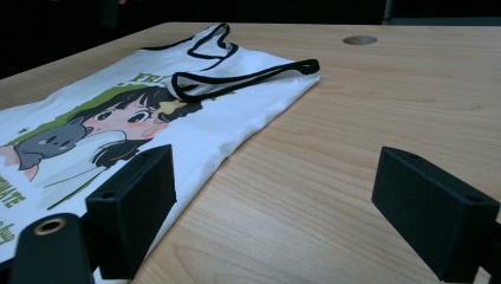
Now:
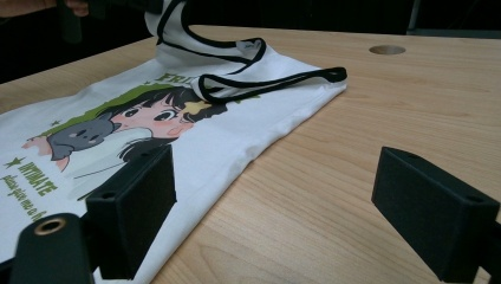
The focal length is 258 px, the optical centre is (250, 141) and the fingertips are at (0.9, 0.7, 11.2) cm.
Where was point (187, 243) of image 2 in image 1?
[161, 244]
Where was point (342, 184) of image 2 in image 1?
[315, 175]
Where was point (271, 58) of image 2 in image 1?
[245, 53]
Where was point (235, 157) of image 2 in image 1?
[210, 155]
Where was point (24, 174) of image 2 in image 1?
out of view
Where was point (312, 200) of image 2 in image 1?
[286, 193]
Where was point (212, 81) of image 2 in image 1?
[186, 78]
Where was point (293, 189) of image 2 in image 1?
[267, 184]
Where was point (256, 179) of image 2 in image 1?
[231, 175]
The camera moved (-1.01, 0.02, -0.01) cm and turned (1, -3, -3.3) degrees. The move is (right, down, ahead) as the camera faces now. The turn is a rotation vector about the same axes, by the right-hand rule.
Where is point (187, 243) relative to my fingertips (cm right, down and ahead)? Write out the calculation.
Same point in image 1: (161, 244)
Lens distortion: small
Corrected for the turn = (161, 244) rotated by (-1, 3, 3.3) degrees = (169, 243)
Disparity in x = 169 - 187 = -18 px
Pixels from centre = 169 - 250 = -81 px
Depth = (focal length * move right - pixels from centre * move ahead) / disparity = (258 * (-1.01) - (-81) * (-0.01)) / (-18) = (-260.58 - 0.81) / (-18) = -261.39 / (-18) = 14.5 cm
Right of the camera = (x - centre x) * depth / focal length = (187 - 250) * 14.5 / 258 = -3.5 cm
Down from the camera = (y - centre y) * depth / focal length = (243 - 141) * 14.5 / 258 = 5.7 cm
Offset = (right, down, depth) - fingertips = (-3.5, 5.7, 14.5) - (0.9, 0.7, 11.2) = (-4.4, 5.0, 3.3) cm
Would the fingertips close on that exact spot? no
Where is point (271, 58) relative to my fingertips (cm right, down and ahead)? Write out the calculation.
Same point in image 1: (245, 53)
Lens distortion: small
Corrected for the turn = (245, 53) rotated by (-1, 3, 3.3) degrees = (263, 58)
Disparity in x = 263 - 271 = -8 px, too small to triangulate
Depth by eye: about 35.0 cm
Right of the camera = (x - centre x) * depth / focal length = (271 - 250) * 35.0 / 258 = 2.8 cm
Down from the camera = (y - centre y) * depth / focal length = (58 - 141) * 35.0 / 258 = -11.3 cm
Offset = (right, down, depth) - fingertips = (2.8, -11.3, 35.0) - (0.9, 0.7, 11.2) = (1.9, -12.0, 23.8) cm
Would the fingertips close on that exact spot? no
